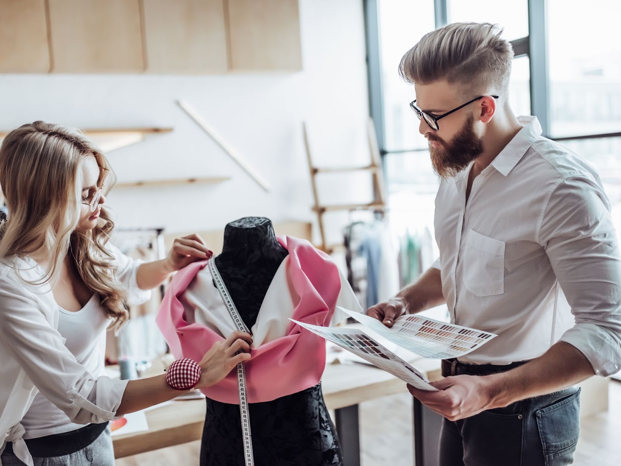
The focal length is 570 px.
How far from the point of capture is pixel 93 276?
1.50 meters

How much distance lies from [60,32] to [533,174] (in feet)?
11.4

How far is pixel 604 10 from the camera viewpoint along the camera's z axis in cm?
350

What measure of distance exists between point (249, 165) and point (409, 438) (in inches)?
105

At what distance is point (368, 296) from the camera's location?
14.4 feet

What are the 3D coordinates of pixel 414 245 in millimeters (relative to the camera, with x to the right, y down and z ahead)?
(780, 96, 4318)

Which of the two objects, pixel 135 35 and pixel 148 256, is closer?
pixel 148 256

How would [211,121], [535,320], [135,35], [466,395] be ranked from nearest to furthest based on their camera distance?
[466,395] → [535,320] → [135,35] → [211,121]

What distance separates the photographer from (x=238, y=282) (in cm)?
146

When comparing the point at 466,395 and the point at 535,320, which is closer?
the point at 466,395

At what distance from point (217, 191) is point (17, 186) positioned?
141 inches

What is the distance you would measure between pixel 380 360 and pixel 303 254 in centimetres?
45

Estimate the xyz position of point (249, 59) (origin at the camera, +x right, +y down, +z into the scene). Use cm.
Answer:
(-46, -132, 434)

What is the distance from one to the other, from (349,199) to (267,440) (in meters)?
4.18

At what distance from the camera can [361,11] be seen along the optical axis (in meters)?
5.36

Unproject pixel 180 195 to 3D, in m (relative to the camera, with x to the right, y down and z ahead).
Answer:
(-1.07, -0.31, 4.70)

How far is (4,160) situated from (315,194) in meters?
3.75

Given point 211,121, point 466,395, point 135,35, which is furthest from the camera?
point 211,121

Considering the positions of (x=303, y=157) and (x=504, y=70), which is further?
(x=303, y=157)

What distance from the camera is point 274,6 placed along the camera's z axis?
14.5ft

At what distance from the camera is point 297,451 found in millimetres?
1409

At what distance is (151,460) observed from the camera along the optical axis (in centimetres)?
314

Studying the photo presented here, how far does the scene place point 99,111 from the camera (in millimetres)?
4385
